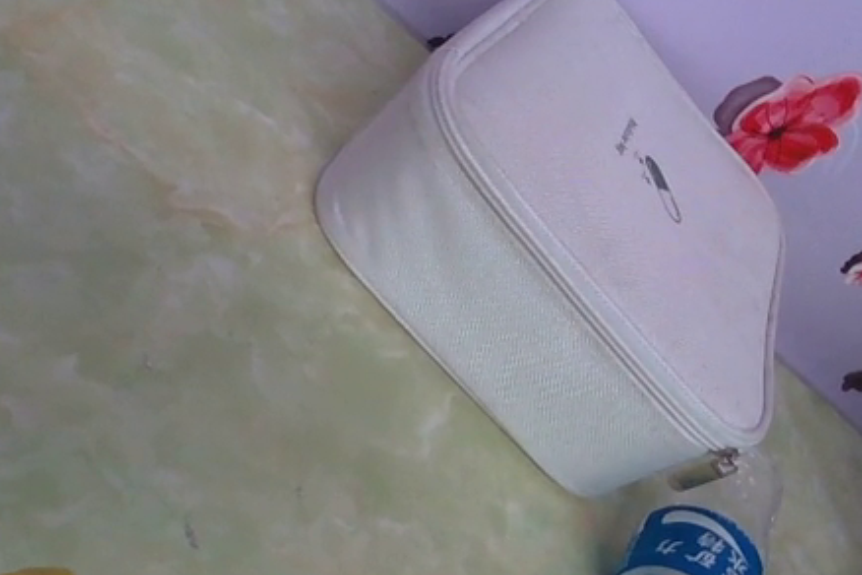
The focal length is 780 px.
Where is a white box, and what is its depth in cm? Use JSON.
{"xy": [544, 211], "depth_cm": 31.6}
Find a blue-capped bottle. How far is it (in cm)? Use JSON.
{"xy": [691, 568], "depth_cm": 33.9}
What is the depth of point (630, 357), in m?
0.325
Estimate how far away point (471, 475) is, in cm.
35.3
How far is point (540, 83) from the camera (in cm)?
36.3
